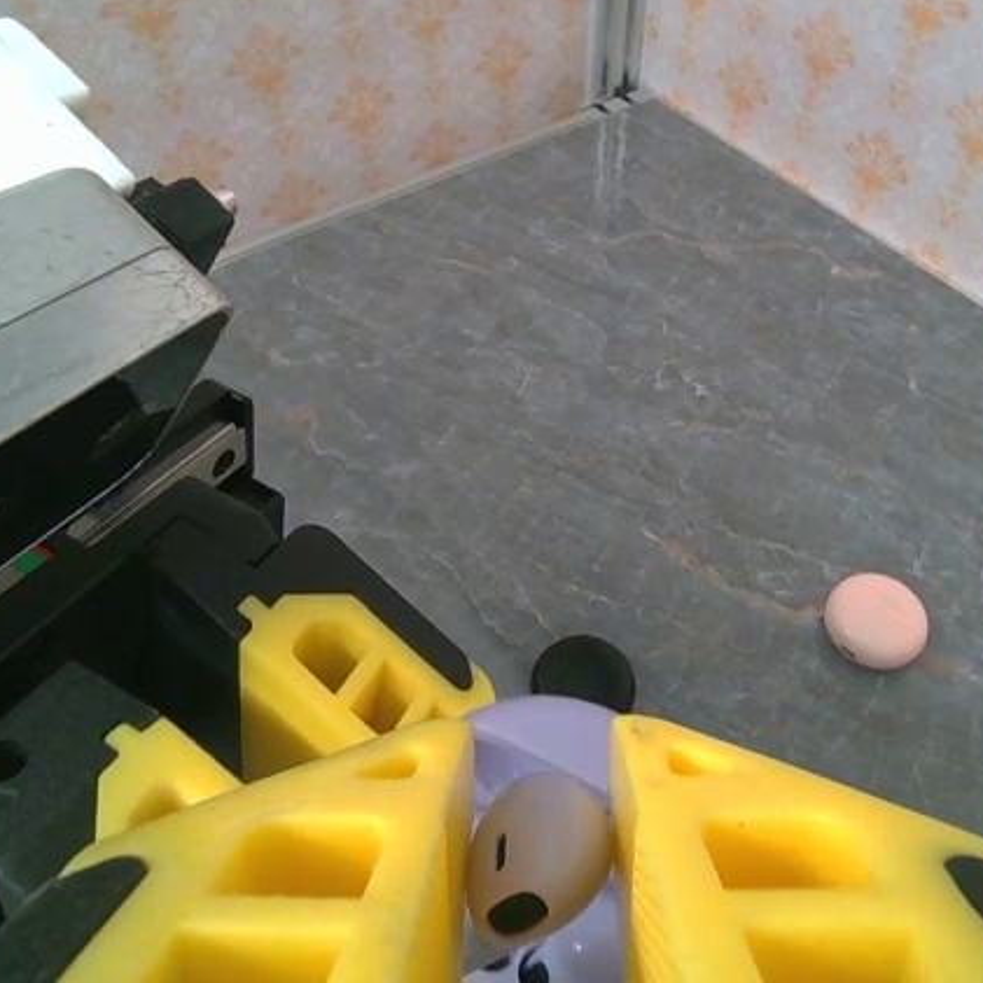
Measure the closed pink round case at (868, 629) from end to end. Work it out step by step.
Real size ≈ 4.9 cm
Edges: (844, 654), (910, 588)
Size in the image = √((910 − 844)² + (654 − 588)²) = 93 px
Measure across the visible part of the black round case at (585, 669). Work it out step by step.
Real size ≈ 4.6 cm
Edges: (538, 659), (634, 680)
Size in the image = √((634 − 538)² + (680 − 659)²) = 98 px
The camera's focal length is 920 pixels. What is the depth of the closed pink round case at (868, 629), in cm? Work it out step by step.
Distance from the camera = focal length × real size ÷ size in the image = 920 × 4.9 ÷ 93 = 48.5 cm
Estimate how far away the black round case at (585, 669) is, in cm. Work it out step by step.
Distance from the camera = focal length × real size ÷ size in the image = 920 × 4.6 ÷ 98 = 43.2 cm
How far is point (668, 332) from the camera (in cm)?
61.6
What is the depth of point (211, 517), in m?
0.15
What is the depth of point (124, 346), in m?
0.09
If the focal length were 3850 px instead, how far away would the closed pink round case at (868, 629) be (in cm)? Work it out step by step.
Distance from the camera = focal length × real size ÷ size in the image = 3850 × 4.9 ÷ 93 = 202.8 cm
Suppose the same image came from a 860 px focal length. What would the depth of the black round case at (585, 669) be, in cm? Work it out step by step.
Distance from the camera = focal length × real size ÷ size in the image = 860 × 4.6 ÷ 98 = 40.4 cm
